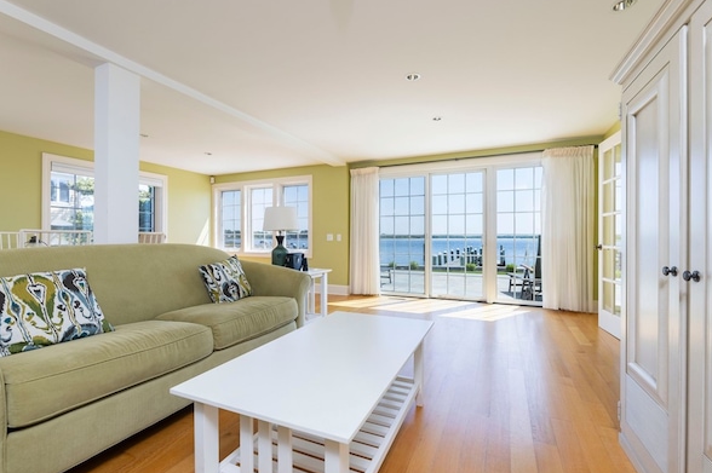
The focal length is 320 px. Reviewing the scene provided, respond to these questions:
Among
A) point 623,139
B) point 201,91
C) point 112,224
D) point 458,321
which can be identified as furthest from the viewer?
point 458,321

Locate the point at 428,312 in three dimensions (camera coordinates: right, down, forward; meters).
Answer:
(0.95, 1.00, 4.18)

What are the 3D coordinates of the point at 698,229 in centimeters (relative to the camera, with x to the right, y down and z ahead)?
(105, -2, 98)

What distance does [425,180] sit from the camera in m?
5.20

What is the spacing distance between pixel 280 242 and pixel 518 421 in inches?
108

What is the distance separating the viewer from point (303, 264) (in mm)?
3658

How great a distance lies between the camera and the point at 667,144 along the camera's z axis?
45.2 inches

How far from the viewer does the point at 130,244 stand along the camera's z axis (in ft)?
7.44

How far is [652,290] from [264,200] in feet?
19.7

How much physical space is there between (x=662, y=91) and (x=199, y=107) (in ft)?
10.8

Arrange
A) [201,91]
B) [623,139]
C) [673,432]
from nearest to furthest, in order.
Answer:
[673,432] < [623,139] < [201,91]

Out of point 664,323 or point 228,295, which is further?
point 228,295

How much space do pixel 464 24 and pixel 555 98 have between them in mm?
1606

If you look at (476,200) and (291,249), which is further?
(291,249)

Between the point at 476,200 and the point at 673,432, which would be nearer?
the point at 673,432

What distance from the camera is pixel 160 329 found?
1.70m

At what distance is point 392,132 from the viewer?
4.04 meters

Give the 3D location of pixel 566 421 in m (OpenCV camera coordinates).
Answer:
(1.11, 0.98, 1.68)

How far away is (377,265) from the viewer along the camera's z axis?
17.6 feet

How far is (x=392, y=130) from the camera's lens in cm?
395

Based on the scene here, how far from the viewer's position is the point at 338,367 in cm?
130

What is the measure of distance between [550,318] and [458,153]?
2.64m

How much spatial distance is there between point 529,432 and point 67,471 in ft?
6.83
